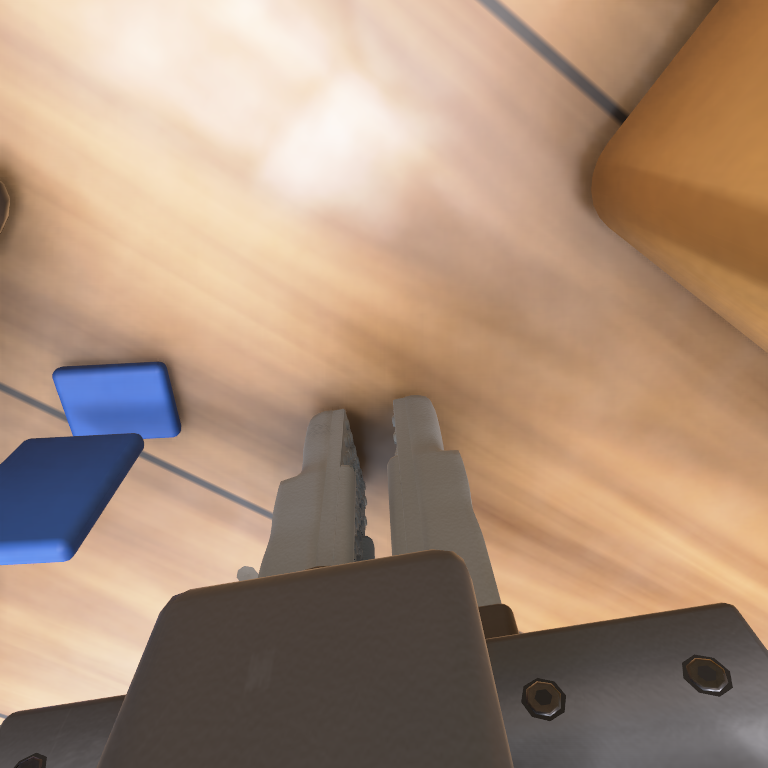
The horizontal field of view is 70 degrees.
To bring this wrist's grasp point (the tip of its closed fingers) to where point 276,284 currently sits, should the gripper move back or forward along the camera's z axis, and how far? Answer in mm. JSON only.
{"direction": "back", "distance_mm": 21}

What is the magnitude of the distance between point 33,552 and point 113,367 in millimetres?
57

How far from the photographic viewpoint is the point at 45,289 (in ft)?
0.44

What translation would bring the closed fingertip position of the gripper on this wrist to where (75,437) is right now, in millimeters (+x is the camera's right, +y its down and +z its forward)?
(-70, -5, -30)

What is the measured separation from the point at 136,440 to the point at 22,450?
24mm

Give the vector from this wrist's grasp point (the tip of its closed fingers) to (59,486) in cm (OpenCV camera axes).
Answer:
(-6.3, 0.3, -4.7)

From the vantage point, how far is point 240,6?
0.11m

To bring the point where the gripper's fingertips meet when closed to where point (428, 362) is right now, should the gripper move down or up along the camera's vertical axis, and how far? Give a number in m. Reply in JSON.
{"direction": "up", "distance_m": 0.023}

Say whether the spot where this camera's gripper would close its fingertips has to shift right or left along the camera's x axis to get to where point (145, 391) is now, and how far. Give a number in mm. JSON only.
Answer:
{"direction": "left", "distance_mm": 60}

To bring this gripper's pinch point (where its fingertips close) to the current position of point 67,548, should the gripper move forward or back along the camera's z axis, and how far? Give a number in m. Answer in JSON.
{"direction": "back", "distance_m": 0.061}

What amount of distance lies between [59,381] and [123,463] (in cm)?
3.9

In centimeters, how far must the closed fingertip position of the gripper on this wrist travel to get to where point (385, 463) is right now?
0.7

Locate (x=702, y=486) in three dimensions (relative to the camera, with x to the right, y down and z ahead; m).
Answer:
(0.098, 0.031, 0.168)

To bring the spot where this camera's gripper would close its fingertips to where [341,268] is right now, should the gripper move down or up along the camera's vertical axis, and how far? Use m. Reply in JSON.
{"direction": "up", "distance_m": 0.046}

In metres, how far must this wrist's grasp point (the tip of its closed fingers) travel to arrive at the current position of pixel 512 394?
0.04

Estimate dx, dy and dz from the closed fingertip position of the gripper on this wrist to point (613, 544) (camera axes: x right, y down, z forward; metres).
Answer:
(0.076, 0.035, 0.021)

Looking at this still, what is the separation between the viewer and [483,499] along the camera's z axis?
6.62 inches

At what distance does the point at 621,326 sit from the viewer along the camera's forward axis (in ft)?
0.47

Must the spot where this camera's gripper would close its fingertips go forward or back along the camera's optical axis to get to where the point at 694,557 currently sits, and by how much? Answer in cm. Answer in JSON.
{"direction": "forward", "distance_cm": 2.4}

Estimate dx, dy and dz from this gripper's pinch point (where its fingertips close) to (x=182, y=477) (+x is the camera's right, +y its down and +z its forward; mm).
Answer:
(-58, 10, 4)
